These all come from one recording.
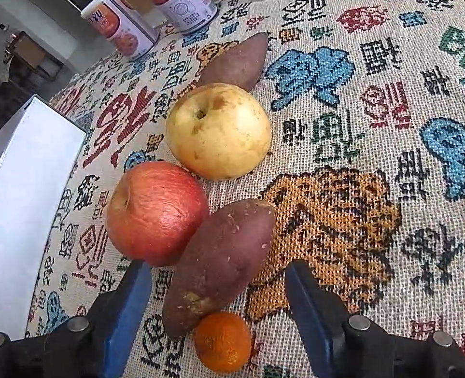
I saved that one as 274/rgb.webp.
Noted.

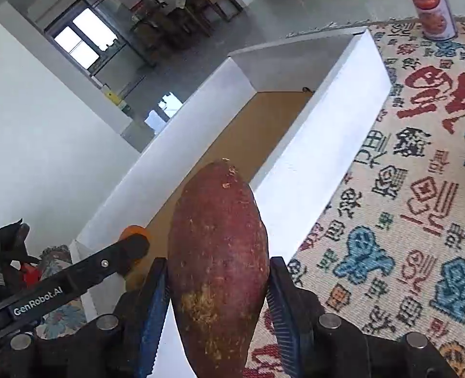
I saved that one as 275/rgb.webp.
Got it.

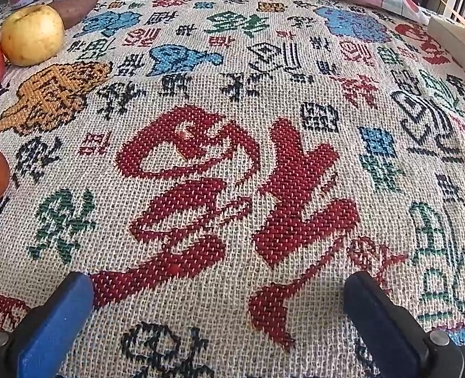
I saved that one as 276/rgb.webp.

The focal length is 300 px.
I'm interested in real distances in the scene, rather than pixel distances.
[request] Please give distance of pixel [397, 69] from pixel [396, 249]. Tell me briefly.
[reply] The 3D distance between pixel [397, 69] and pixel [396, 249] comes to 18 cm.
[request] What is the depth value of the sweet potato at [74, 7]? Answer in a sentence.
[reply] The range from the camera to the sweet potato at [74, 7] is 25 cm.
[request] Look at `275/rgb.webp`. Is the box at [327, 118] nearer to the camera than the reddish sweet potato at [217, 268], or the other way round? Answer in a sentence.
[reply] In the comparison between the reddish sweet potato at [217, 268] and the box at [327, 118], the closer to the camera is the reddish sweet potato.
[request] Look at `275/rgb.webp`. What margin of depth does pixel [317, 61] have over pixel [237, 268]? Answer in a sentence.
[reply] Pixel [317, 61] sits deeper in the scene than pixel [237, 268], by 30 cm.
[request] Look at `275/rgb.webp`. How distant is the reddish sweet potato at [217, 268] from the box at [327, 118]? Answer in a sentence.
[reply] distance from the box at [327, 118] to the reddish sweet potato at [217, 268] is roughly 25 cm
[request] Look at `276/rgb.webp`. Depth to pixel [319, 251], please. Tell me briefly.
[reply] Pixel [319, 251] sits 12 cm from the camera.
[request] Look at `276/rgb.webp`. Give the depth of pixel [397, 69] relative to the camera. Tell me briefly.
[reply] The z-distance from the camera to pixel [397, 69] is 22 cm.
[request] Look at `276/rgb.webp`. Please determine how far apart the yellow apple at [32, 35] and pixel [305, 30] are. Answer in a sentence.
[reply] The straight-line distance between the yellow apple at [32, 35] and pixel [305, 30] is 25 cm.
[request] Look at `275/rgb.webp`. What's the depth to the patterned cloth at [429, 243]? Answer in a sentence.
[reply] Looking through the camera, the patterned cloth at [429, 243] is about 22 cm away.
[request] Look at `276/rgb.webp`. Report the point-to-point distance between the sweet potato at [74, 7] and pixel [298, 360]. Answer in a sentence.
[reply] Between the sweet potato at [74, 7] and pixel [298, 360], the distance is 36 cm.
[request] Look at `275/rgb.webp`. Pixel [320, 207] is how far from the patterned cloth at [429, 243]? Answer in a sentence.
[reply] Between the patterned cloth at [429, 243] and pixel [320, 207], the distance is 13 cm.
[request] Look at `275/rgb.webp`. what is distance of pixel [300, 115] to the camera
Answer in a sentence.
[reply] The estimated depth of pixel [300, 115] from the camera is 29 cm.
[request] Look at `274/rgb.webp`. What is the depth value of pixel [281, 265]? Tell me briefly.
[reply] Pixel [281, 265] has a depth from the camera of 16 cm.
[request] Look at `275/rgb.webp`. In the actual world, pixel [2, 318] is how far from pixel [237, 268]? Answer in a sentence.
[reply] A string stretched from pixel [2, 318] to pixel [237, 268] would measure 15 cm.
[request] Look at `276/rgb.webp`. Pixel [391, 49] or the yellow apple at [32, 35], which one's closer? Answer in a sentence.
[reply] Of the yellow apple at [32, 35] and pixel [391, 49], the shallower in depth is the yellow apple at [32, 35].
